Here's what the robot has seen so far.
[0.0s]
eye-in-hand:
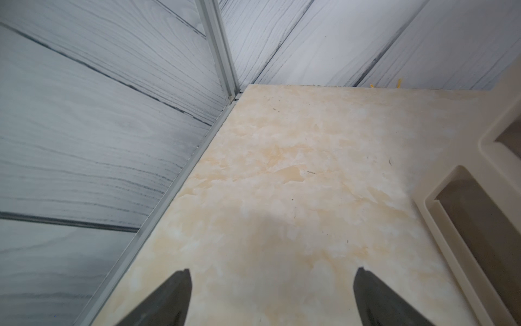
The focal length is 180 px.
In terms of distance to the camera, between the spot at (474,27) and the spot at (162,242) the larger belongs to the spot at (474,27).
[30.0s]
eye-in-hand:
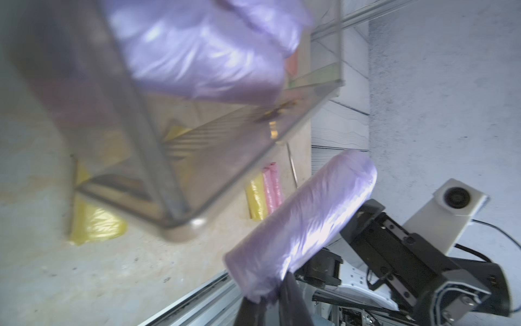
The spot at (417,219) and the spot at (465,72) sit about 63.1 cm from each other.
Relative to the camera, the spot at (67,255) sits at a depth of 16.7 cm.
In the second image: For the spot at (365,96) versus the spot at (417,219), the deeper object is the spot at (365,96).
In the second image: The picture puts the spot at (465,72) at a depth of 55.6 cm.
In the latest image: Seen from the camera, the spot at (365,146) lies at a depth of 70.2 cm.
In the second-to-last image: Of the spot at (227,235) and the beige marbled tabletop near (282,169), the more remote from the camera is the beige marbled tabletop near (282,169).
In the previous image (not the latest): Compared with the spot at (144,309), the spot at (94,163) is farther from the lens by 15.8 cm.
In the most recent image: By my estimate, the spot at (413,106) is 62.5 cm from the camera.
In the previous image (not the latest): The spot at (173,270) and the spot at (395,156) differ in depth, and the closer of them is the spot at (173,270).
